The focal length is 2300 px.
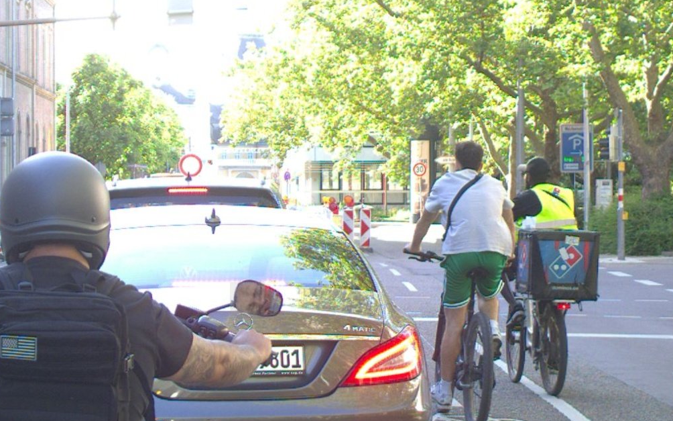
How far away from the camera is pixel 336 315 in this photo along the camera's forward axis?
9.77 metres

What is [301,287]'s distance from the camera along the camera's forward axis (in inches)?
393

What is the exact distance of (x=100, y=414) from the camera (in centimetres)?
488

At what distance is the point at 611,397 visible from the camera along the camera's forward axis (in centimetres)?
1719

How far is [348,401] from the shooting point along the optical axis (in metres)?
9.45

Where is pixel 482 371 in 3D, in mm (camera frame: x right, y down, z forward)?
(930, 1022, 14702)

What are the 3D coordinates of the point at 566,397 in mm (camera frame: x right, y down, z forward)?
(1705, 1374, 17111)

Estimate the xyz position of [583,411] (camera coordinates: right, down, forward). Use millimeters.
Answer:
(1712, 1387, 15982)

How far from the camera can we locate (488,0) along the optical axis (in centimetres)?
6934

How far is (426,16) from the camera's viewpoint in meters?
72.0

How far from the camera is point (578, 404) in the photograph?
16575 mm

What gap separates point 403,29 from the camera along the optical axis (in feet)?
250
